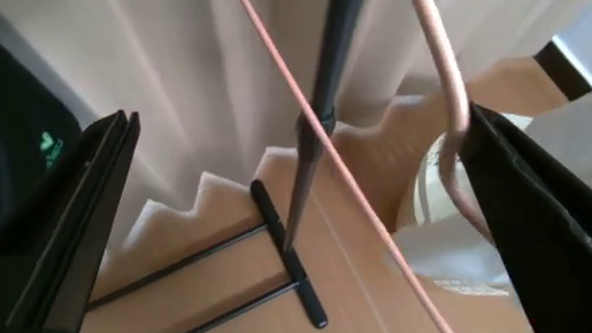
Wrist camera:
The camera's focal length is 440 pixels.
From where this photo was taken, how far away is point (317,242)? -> 118.9 cm
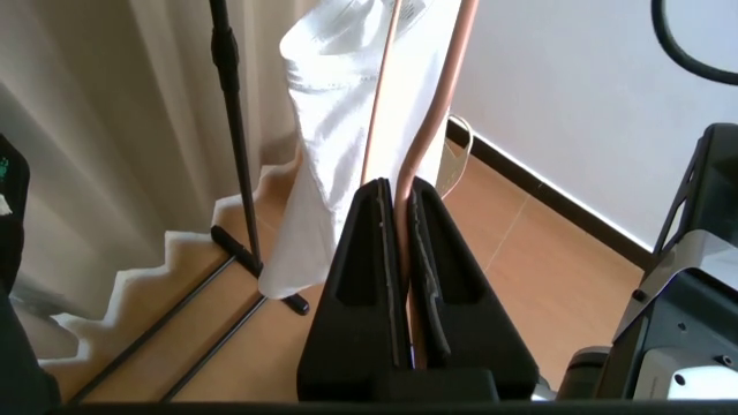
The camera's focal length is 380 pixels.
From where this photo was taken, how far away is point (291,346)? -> 109.4 cm
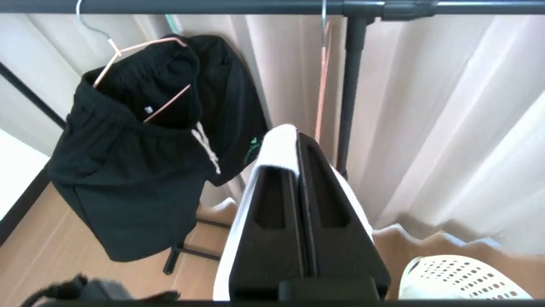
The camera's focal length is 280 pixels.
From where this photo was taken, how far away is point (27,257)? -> 148.7 cm
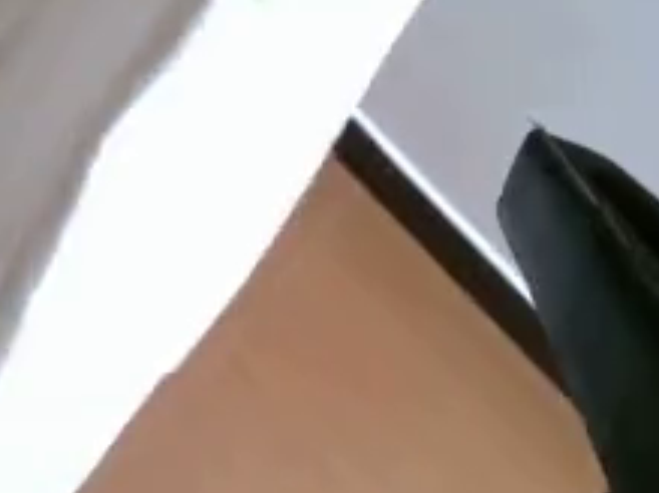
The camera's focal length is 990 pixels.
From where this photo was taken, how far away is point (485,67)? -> 148.9 cm
